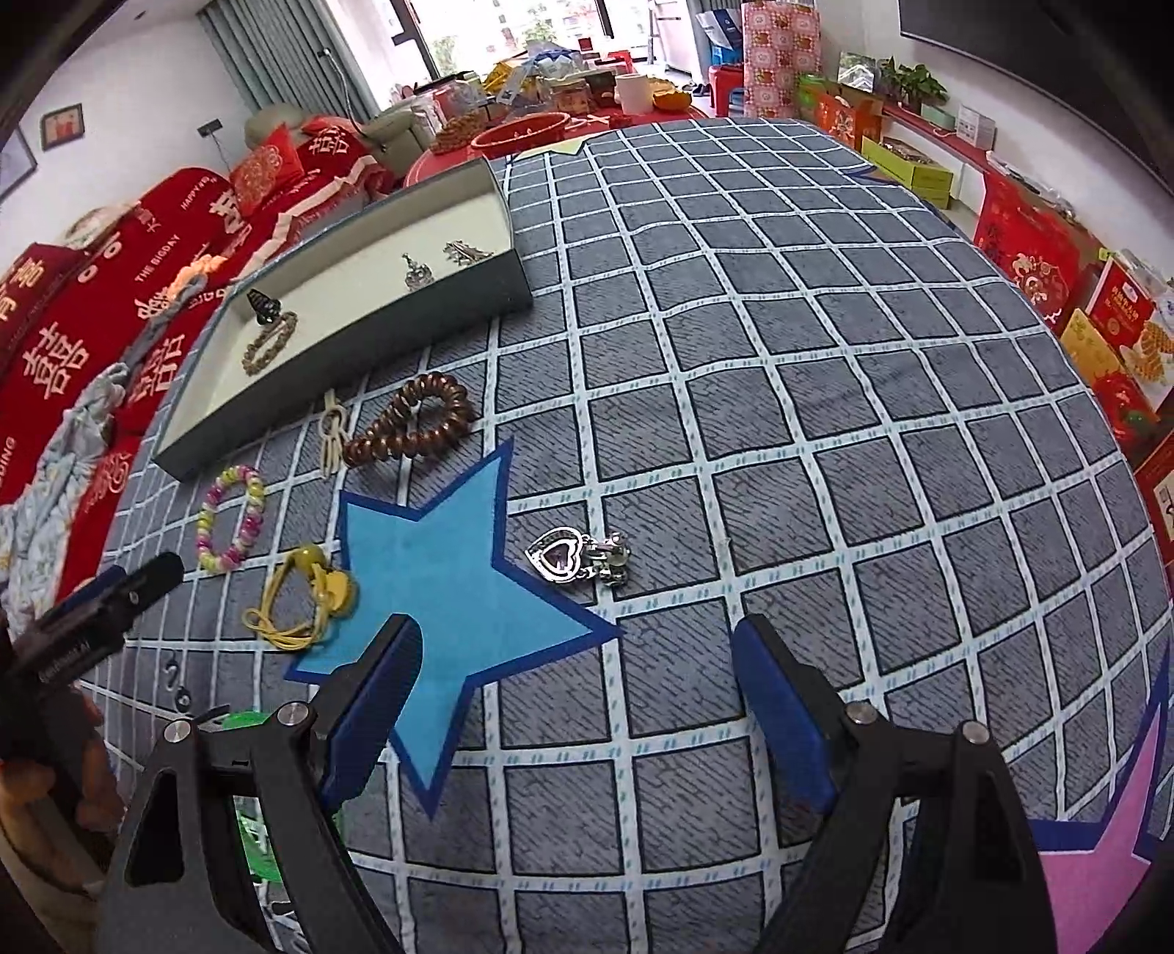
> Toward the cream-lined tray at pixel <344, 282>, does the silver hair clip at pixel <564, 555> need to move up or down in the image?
up
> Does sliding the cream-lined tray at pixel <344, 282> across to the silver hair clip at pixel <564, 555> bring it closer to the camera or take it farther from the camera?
closer
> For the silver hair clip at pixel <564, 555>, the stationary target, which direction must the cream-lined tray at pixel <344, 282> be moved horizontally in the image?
right
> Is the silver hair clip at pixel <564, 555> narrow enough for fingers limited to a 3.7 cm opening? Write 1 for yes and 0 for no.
1
